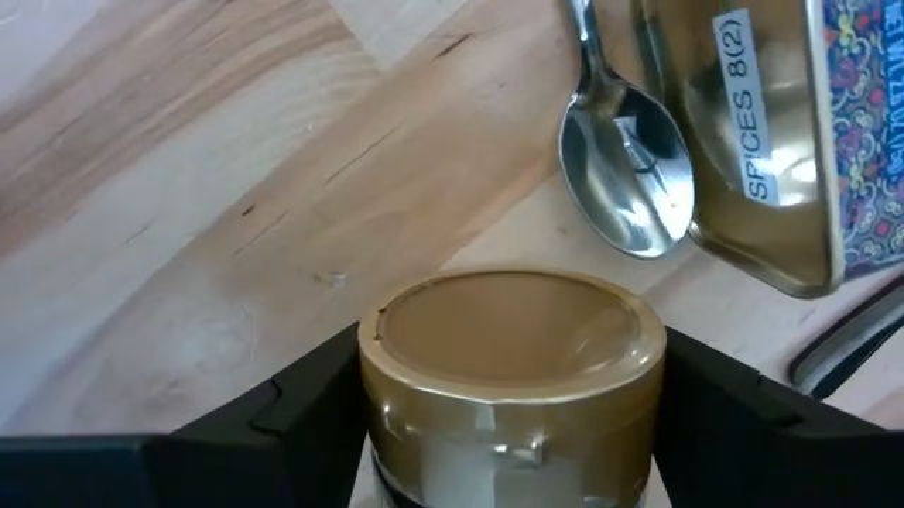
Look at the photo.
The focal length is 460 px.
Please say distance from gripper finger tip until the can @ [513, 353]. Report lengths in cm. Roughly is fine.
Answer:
around 3 cm
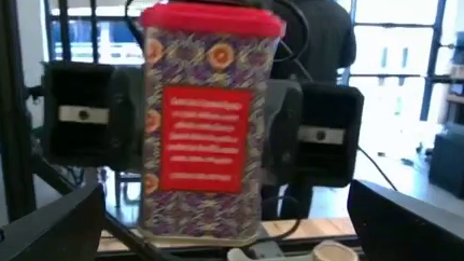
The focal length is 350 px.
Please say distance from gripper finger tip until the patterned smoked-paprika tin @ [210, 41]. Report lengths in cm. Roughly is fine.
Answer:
around 5 cm
